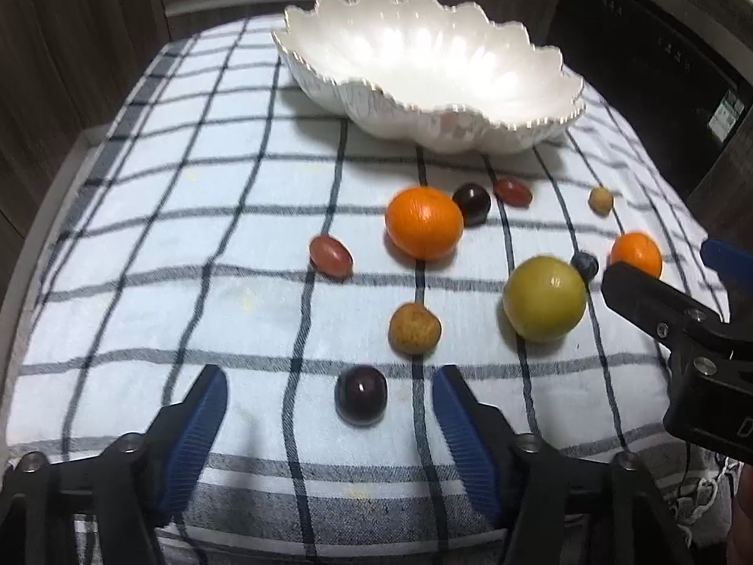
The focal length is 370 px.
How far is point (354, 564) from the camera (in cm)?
14.2
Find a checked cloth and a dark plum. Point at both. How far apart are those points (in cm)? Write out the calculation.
Checked cloth: at (189, 241), depth ≈ 22.0 cm
Dark plum: at (362, 393), depth ≈ 15.3 cm
Difference across the image ≈ 12.5 cm
Depth difference = 22.0 − 15.3 = 6.7 cm
Total distance = √(difference across the image² + depth difference²) = √(12.5² + 6.7²) = 14.2 cm
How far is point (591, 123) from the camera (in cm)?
31.0
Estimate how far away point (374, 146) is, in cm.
27.4
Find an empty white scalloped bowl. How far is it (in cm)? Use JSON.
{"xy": [393, 107], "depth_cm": 20.7}
